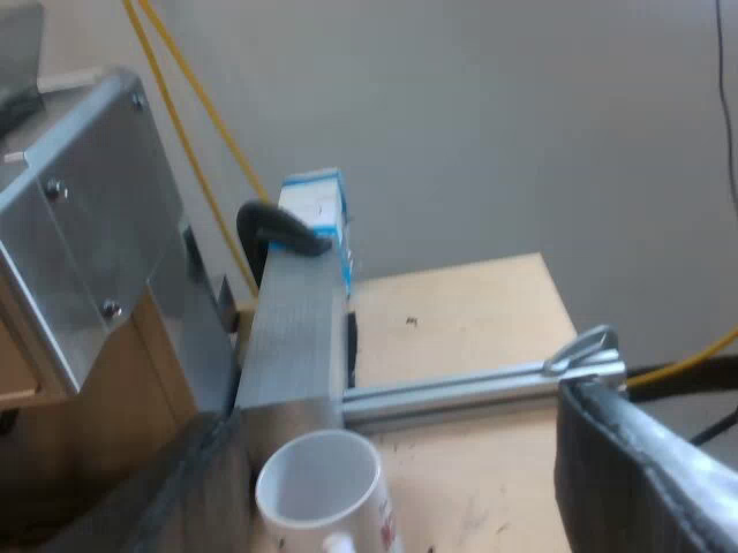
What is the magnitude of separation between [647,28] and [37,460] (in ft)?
3.910

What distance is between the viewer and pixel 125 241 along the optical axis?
16.48 inches

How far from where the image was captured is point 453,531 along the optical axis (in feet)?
1.693

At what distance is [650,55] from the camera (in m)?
1.280

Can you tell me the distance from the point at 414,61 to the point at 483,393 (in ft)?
2.724

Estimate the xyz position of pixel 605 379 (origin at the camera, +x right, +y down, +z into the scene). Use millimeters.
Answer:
(190, 76, 594)

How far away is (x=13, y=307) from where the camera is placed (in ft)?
1.041

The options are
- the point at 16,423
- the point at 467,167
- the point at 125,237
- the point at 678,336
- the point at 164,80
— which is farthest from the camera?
the point at 678,336

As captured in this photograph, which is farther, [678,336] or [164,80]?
[678,336]

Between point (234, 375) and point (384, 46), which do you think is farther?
point (384, 46)

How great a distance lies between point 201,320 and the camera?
533 millimetres

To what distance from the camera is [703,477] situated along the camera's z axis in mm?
82

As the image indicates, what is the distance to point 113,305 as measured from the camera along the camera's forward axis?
1.284 ft

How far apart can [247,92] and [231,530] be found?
4.102 ft

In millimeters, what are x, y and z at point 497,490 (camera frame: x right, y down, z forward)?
(91, 155, 543)

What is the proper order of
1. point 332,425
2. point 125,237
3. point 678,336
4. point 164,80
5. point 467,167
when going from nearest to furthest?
point 125,237 < point 332,425 < point 164,80 < point 467,167 < point 678,336

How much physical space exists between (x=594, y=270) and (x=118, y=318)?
1.257m

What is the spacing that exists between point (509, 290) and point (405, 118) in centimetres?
62.6

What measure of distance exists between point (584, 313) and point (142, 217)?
126.0 centimetres

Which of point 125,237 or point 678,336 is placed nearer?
point 125,237

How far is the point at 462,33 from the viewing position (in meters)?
1.242

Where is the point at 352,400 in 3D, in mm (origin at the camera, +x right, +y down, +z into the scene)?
(-24, 97, 614)

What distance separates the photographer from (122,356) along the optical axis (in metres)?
0.462
